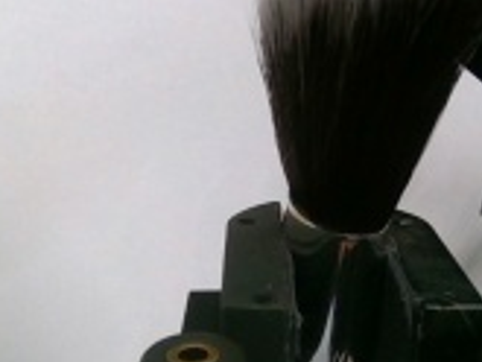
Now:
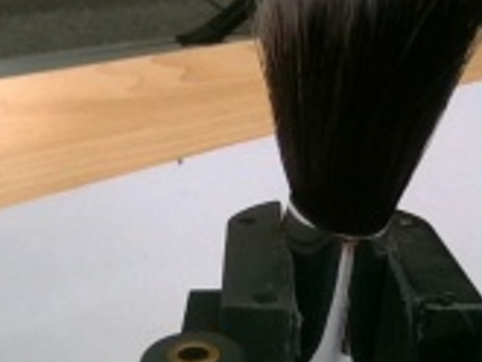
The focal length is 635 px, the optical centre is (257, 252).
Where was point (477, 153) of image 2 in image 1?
out of view
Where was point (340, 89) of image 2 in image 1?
on the gripper
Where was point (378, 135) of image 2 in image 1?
on the gripper
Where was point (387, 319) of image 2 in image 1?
on the gripper
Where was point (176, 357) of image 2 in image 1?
on the gripper
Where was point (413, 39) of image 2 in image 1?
on the gripper
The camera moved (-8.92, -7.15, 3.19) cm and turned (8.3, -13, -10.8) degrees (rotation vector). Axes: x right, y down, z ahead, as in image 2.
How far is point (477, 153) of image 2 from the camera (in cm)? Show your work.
Same point in image 1: out of view, so can't triangulate
Estimated depth ≈ 45.2 cm
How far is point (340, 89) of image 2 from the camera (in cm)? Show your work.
Same point in image 1: it moves with the camera, so can't triangulate
Estimated depth ≈ 8.2 cm
